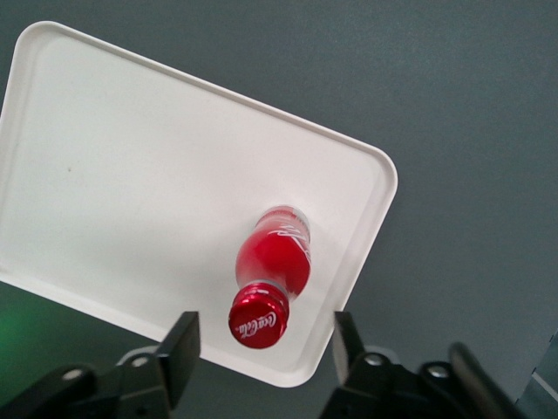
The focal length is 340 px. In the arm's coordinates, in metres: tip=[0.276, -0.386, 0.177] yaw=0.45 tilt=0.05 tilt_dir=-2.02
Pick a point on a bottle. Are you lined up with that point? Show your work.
Bottle: pixel (274, 257)
Spot straight below the gripper: (261, 325)
Gap right in the picture ≈ 0.003 m
Gap up in the picture ≈ 0.018 m
Picture right, in the arm's axes = (cos(yaw), sin(yaw)) = (cos(0.45), sin(0.45)) = (0.900, 0.435)
Picture up, in the arm's axes = (-sin(yaw), cos(yaw)) = (-0.435, 0.900)
Move = gap right · picture right + gap up · picture up = 0.003 · (0.900, 0.435) + 0.018 · (-0.435, 0.900) = (-0.005, 0.018) m
Target = tip + move = (0.276, -0.386) + (-0.005, 0.018) = (0.271, -0.368) m
Length of the move = √((-0.005)² + 0.018²) = 0.019 m
Lined up (within 0.02 m)? 0.019 < 0.02, so yes
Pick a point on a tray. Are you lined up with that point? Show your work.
Tray: pixel (142, 169)
Spot straight below the gripper: (261, 325)
Gap right in the picture ≈ -0.133 m
Gap up in the picture ≈ 0.067 m
Picture right, in the arm's axes = (cos(yaw), sin(yaw)) = (cos(0.45), sin(0.45)) = (0.900, 0.435)
Picture up, in the arm's axes = (-sin(yaw), cos(yaw)) = (-0.435, 0.900)
Move = gap right · picture right + gap up · picture up = -0.133 · (0.900, 0.435) + 0.067 · (-0.435, 0.900) = (-0.149, 0.002) m
Target = tip + move = (0.276, -0.386) + (-0.149, 0.002) = (0.127, -0.384) m
Length of the move = √((-0.149)² + 0.002²) = 0.149 m
Lined up (within 0.02 m)? 0.149 ≥ 0.02, so no
